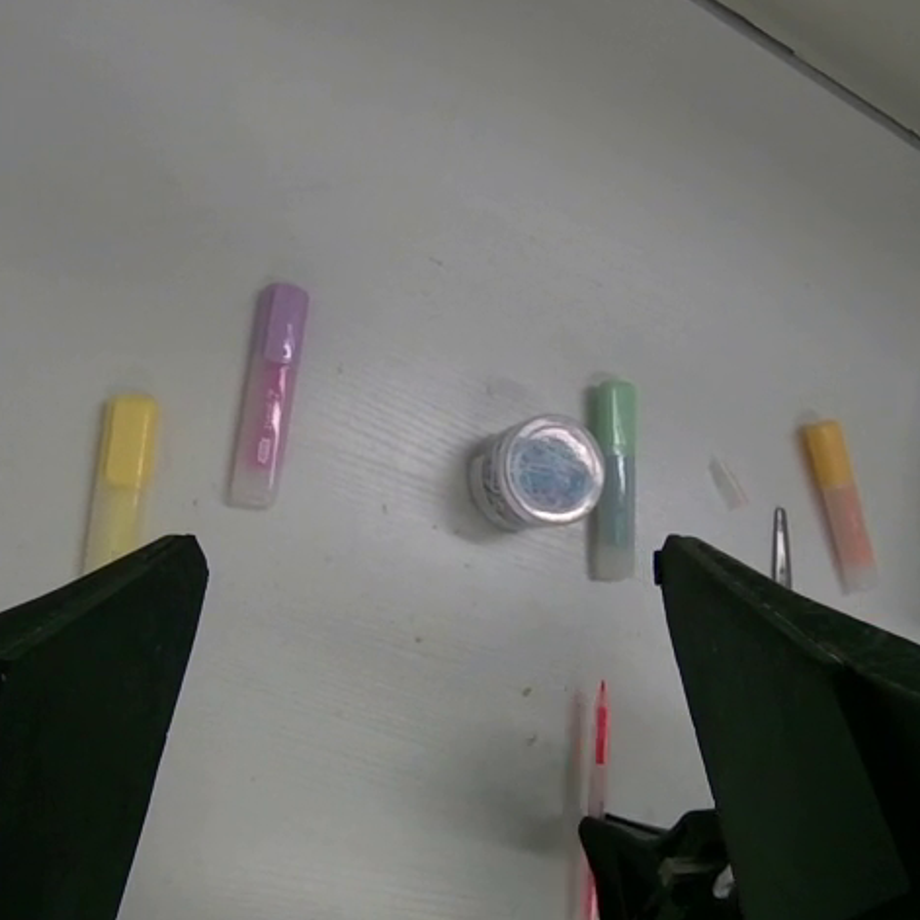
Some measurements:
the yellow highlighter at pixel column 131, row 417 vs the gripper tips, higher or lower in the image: higher
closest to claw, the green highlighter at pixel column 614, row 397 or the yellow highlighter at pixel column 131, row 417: the yellow highlighter
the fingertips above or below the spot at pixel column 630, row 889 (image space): above
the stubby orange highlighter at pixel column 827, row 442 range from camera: 20.0 inches
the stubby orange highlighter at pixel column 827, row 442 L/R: right
